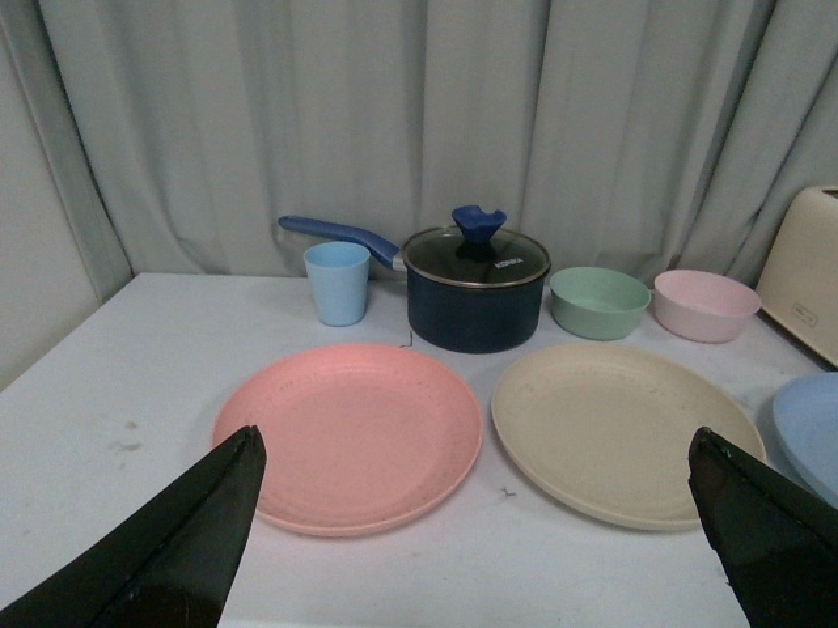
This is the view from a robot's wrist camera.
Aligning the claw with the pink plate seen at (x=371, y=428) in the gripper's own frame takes 5.1 centimeters left and 24.8 centimeters down.
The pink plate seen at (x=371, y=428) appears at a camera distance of 46.9 centimeters.
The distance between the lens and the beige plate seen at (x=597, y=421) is 48.1 centimeters.
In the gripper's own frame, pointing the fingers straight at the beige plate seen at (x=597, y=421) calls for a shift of 15.7 centimeters right and 25.1 centimeters down.
